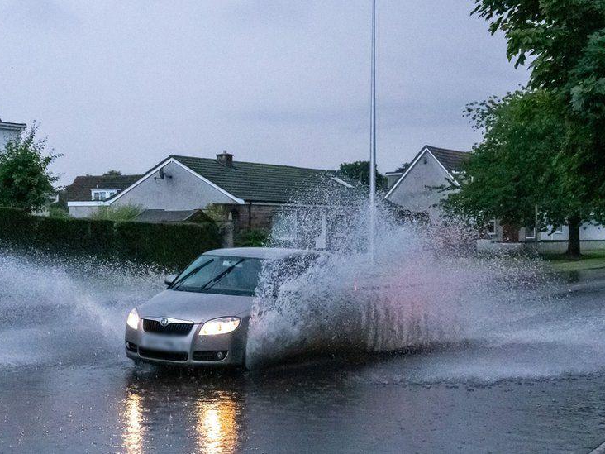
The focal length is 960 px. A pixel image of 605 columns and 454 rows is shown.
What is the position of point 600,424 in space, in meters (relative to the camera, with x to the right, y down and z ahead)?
(2.72, 1.80, 8.75)

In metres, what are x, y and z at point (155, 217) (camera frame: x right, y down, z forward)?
(-7.69, -0.52, 50.24)

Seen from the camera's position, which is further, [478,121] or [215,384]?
[478,121]

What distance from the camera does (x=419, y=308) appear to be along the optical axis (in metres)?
15.3

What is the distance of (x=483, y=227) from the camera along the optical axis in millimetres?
50235

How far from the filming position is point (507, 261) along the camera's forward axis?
49331mm

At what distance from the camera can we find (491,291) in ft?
87.9

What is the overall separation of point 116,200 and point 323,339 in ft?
144

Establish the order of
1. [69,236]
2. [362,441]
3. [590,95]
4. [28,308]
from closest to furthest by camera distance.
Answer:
[362,441] → [590,95] → [28,308] → [69,236]

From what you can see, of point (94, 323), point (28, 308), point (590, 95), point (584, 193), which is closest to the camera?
point (590, 95)

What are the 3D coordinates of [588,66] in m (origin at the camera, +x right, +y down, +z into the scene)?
(2.94, -1.65, 9.88)

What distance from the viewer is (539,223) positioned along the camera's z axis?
46.4 metres

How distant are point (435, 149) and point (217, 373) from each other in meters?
58.7

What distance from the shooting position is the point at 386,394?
1020 cm

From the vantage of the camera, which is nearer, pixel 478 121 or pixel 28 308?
pixel 28 308

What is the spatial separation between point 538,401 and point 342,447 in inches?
121

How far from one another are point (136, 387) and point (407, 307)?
221 inches

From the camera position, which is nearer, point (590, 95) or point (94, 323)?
point (590, 95)

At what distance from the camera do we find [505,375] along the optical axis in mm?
11621

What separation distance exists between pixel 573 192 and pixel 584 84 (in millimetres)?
2647

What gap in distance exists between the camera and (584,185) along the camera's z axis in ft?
37.9

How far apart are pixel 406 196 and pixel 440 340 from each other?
55288 mm

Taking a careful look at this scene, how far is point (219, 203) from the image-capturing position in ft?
163
